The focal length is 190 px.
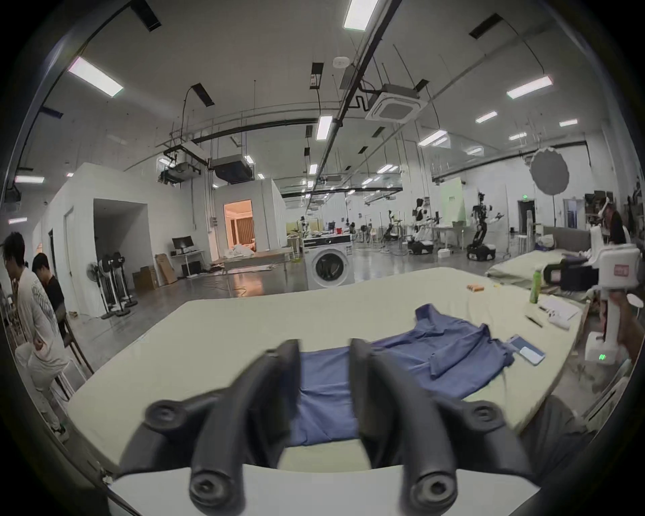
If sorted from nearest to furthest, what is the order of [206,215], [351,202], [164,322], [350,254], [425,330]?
[425,330] → [164,322] → [350,254] → [206,215] → [351,202]

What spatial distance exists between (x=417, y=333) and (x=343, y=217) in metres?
8.495

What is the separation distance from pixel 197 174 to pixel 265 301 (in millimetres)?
6620

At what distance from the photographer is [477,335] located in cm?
42.7

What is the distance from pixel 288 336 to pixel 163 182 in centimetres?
697.6

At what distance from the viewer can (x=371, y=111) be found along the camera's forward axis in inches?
121.93

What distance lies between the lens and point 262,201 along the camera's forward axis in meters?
6.799

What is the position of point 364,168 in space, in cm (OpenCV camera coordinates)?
(214.2, -466.6, 904.3)

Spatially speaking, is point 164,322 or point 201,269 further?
point 201,269

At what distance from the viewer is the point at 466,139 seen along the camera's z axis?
24.014 ft

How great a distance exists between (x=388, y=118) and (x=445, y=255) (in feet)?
11.722

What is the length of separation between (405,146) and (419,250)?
471.2 cm

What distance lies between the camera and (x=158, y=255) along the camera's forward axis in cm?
405.8

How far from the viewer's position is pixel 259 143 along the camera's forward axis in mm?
7384

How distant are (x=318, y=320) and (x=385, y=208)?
29.481 feet

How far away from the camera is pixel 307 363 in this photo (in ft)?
1.676

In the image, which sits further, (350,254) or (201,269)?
(201,269)

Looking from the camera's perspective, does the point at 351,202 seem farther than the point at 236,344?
Yes

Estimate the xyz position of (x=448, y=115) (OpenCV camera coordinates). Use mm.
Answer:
(5371, -6087, 5399)

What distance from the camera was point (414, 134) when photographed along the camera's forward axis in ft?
20.939

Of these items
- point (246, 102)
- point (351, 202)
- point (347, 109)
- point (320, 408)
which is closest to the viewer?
point (320, 408)

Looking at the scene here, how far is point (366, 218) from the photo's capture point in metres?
9.153

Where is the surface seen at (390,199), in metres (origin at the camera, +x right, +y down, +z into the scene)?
(3.303, -2.918, 8.718)
